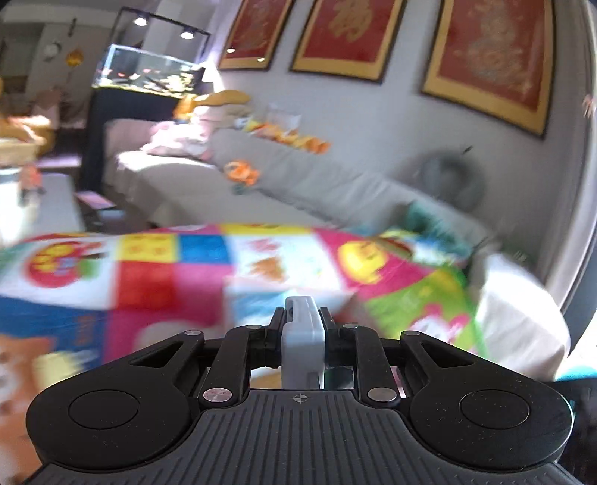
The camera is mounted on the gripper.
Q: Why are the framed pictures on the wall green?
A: They're red, with gold-coloured borders.
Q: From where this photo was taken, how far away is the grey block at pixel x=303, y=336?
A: 0.10 metres
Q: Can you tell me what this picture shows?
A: A black gripper holds a pale block-like object in a living room with a colourful patterned mat, a light sofa, framed red pictures on the wall and a lit fish tank in the back.
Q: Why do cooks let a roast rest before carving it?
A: Resting helps the meat keep more of its juices when it's cut.
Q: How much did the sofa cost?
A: Can't tell from the photo.
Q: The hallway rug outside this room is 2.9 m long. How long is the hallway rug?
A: The hallway rug is 2.9 m long.
